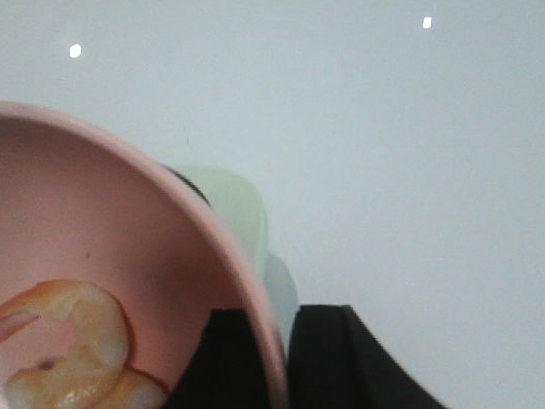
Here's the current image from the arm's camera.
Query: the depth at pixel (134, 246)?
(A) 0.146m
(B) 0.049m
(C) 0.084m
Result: (A)
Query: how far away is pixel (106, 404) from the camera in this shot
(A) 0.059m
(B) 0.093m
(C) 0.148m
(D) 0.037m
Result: (C)
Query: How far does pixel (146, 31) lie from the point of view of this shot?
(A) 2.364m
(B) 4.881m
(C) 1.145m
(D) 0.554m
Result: (D)
